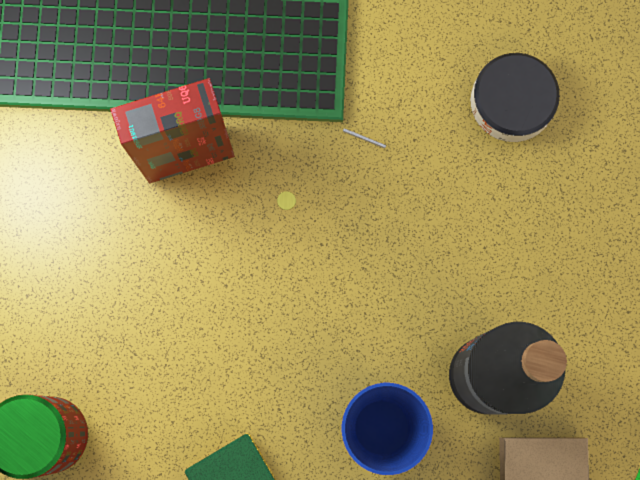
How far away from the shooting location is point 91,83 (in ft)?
3.874

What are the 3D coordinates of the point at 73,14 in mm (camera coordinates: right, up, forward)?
(-250, 229, 1188)

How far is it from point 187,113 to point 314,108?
0.647 ft

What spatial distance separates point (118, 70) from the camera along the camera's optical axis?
1.180 metres

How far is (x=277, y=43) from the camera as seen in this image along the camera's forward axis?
1184 millimetres

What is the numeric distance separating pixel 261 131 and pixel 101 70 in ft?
0.564

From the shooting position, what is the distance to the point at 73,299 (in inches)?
45.75

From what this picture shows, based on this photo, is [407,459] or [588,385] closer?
[407,459]

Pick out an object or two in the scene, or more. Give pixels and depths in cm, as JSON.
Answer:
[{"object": "coin", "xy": [286, 200], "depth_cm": 117.5}, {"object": "can", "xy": [515, 97], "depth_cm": 115.7}]

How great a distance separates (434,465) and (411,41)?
42.8cm

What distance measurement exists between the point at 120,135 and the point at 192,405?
0.290 meters

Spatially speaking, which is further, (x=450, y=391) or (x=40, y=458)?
(x=450, y=391)

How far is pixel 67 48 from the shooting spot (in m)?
1.183

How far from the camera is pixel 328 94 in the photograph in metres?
1.176

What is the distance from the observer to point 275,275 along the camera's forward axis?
3.825 ft

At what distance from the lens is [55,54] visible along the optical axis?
1.185 metres

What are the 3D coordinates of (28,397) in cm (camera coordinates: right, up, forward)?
(-25.9, -14.0, 104.0)
